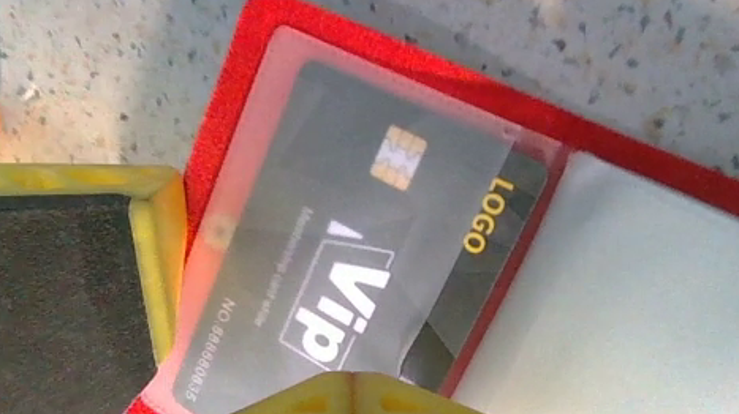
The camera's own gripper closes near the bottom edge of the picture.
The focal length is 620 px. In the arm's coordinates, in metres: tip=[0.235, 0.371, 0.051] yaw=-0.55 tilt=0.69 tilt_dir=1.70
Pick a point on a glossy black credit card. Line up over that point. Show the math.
Glossy black credit card: at (377, 233)
Where the gripper would land: (438, 354)
Gap right in the image ≈ -0.013 m
Gap up in the image ≈ 0.025 m
Image right, in the arm's axes = (cos(yaw), sin(yaw)) = (cos(-0.55), sin(-0.55)) = (0.853, -0.523)
Image up, in the arm's axes = (-sin(yaw), cos(yaw)) = (0.523, 0.853)
Move = gap right × image right + gap up × image up = -0.013 × (0.853, -0.523) + 0.025 × (0.523, 0.853) = (0.002, 0.028) m
Goal = tip + move = (0.235, 0.371) + (0.002, 0.028) = (0.237, 0.399) m
Length of the move = √(0.002² + 0.028²) = 0.028 m
Lined up before the move (within 0.02 m)? 0.028 ≥ 0.02, so no
